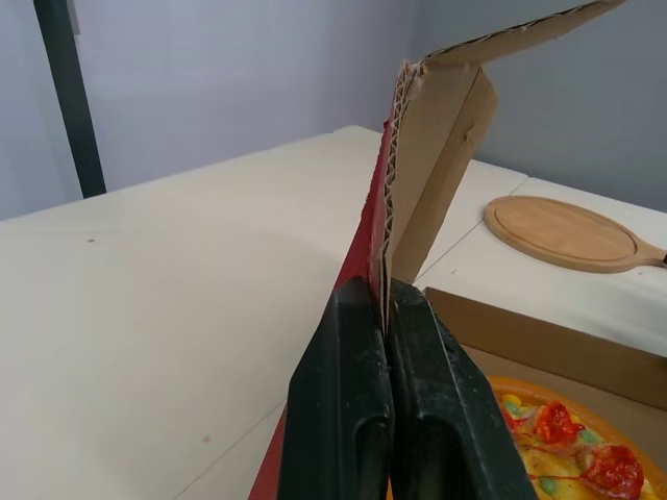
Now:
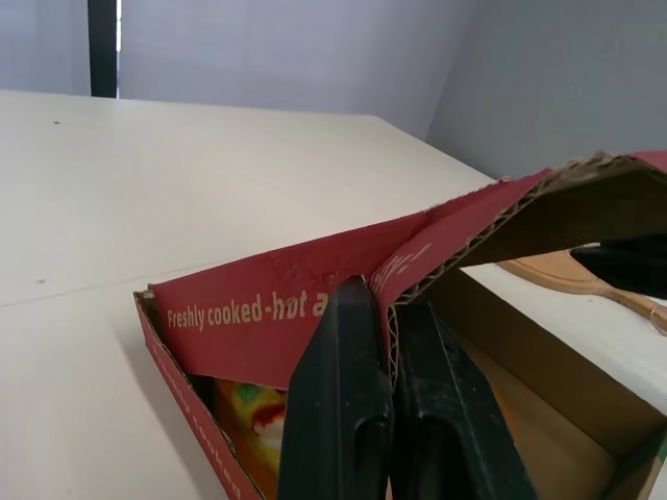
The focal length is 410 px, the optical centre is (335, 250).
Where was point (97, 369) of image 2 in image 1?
out of view
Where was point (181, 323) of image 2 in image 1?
out of view
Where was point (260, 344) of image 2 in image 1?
out of view
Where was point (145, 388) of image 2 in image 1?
out of view
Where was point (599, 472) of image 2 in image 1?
out of view
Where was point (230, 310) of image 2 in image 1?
out of view
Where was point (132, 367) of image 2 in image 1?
out of view
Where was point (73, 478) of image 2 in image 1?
out of view
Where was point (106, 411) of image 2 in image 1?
out of view
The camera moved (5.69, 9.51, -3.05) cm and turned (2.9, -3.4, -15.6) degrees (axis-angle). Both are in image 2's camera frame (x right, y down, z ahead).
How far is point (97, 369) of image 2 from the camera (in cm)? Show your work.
In image 1: out of view, so can't triangulate
Depth: about 22.7 cm
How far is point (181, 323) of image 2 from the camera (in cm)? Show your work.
In image 1: out of view, so can't triangulate
Depth: about 20.4 cm
